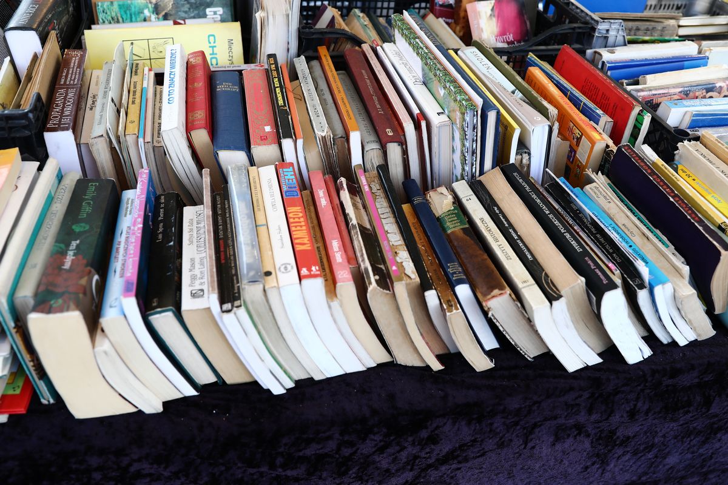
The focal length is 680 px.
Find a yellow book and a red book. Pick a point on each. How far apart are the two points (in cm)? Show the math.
Yellow book: at (164, 36), depth ≈ 81.9 cm
Red book: at (201, 116), depth ≈ 68.4 cm
Offset in the image plane ≈ 14.5 cm
Depth offset = 81.9 - 68.4 = 13.5 cm
Total distance = sqrt(offset in the image plane^2 + depth offset^2) = sqrt(14.5^2 + 13.5^2) = 19.8 cm
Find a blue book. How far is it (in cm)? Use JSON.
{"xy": [450, 266], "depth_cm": 61.2}
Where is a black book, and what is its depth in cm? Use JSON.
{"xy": [582, 265], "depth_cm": 60.5}
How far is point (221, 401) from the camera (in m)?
0.608
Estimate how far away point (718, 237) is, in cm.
61.0
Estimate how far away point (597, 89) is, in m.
0.800
